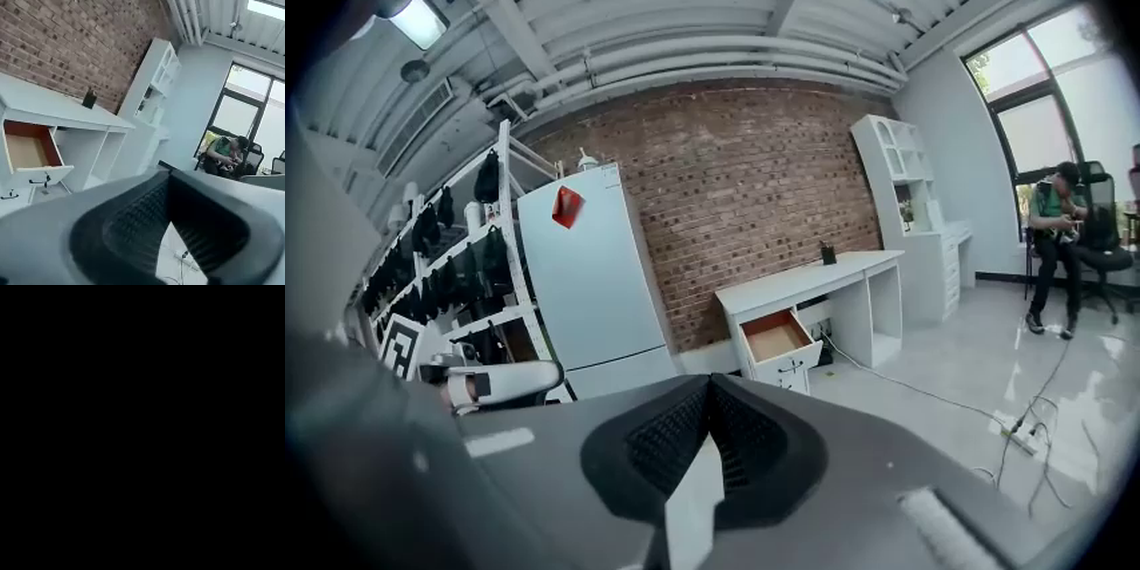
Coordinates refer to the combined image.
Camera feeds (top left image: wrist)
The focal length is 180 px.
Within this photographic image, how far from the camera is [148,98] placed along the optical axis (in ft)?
9.69

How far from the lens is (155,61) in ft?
7.21

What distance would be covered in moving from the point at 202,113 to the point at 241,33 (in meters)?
1.73

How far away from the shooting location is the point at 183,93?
3.30 meters

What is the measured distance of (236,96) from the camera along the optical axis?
321.2cm

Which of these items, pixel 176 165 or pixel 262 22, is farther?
pixel 176 165

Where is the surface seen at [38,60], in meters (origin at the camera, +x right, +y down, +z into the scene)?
(-0.822, -0.572, 1.162)

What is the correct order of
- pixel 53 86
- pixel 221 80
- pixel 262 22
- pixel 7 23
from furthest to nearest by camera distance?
pixel 221 80 → pixel 262 22 → pixel 53 86 → pixel 7 23

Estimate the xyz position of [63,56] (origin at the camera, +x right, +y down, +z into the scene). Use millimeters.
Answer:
(-696, -687, 1329)

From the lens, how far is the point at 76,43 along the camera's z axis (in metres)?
1.35

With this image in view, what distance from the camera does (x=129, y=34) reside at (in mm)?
1833

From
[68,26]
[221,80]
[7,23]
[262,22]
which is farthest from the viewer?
[221,80]

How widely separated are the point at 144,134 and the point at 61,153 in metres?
1.02

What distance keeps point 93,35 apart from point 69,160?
1.18 m

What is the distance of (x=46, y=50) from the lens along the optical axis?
1.17 metres

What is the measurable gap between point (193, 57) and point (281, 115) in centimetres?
219.6

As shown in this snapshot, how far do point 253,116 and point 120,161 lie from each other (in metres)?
2.71

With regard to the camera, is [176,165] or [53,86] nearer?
[53,86]

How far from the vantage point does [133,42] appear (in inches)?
77.89

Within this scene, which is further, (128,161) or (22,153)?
(128,161)

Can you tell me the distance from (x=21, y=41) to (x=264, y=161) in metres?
4.02

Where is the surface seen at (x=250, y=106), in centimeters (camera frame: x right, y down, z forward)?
(218.6, -62.0, 314.3)

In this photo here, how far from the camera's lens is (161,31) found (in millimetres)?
2394
